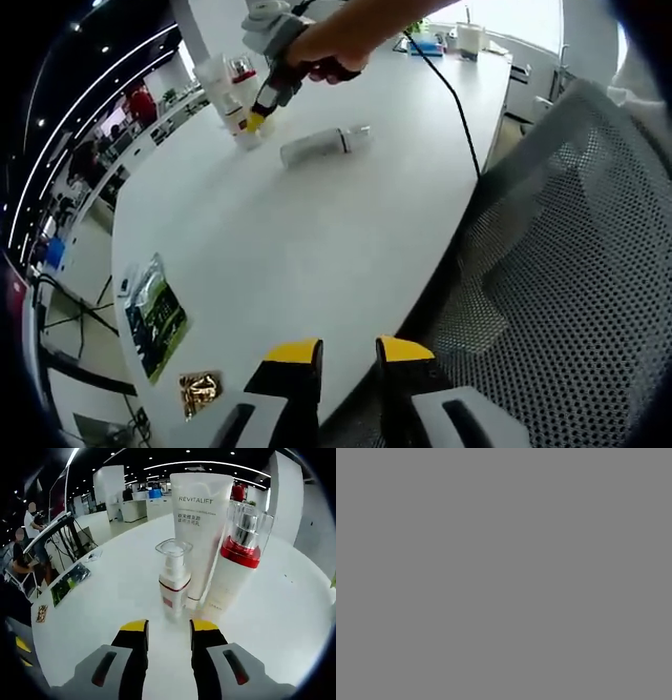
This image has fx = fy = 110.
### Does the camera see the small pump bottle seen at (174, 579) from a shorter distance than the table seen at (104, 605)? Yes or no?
Yes.

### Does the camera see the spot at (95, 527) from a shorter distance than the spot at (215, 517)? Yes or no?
No.

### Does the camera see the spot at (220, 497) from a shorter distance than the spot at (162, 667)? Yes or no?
Yes.

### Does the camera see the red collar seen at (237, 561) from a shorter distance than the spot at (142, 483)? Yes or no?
Yes.

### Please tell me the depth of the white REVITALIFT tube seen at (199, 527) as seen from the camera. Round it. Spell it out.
Nine centimetres.

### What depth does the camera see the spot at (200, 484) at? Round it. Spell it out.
Seven centimetres.

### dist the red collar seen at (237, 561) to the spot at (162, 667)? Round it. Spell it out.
Fifteen centimetres.

